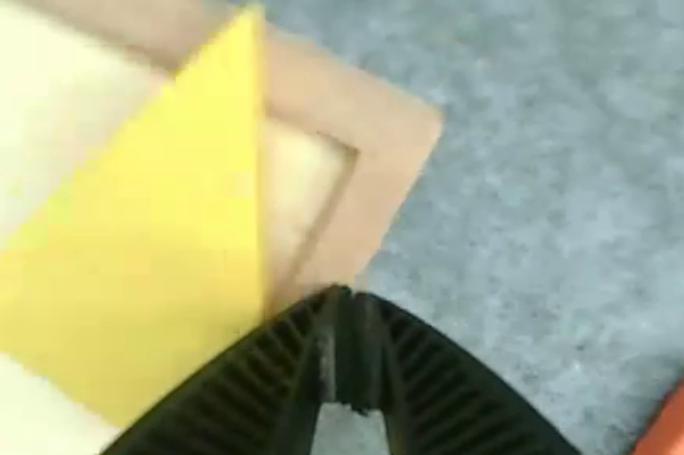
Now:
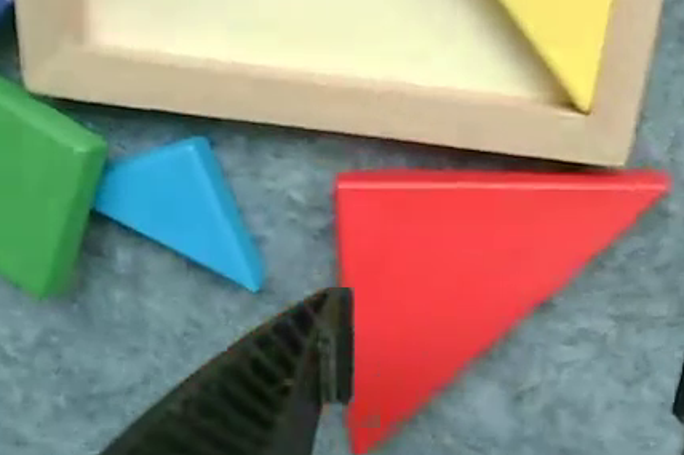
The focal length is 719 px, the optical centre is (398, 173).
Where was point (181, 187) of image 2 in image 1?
out of view
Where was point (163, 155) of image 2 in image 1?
out of view
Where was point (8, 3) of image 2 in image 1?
out of view
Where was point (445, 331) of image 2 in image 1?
out of view
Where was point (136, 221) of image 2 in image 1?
out of view
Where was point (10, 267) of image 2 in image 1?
out of view
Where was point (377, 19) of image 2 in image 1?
out of view
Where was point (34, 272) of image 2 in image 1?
out of view
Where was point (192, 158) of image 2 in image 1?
out of view
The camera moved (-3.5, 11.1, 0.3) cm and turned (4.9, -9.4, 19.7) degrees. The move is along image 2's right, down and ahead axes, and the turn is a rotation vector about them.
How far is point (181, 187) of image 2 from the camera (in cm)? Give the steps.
In image 1: out of view, so can't triangulate
Depth ≈ 14.8 cm
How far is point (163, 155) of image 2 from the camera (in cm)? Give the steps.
In image 1: out of view, so can't triangulate
Depth ≈ 14.7 cm
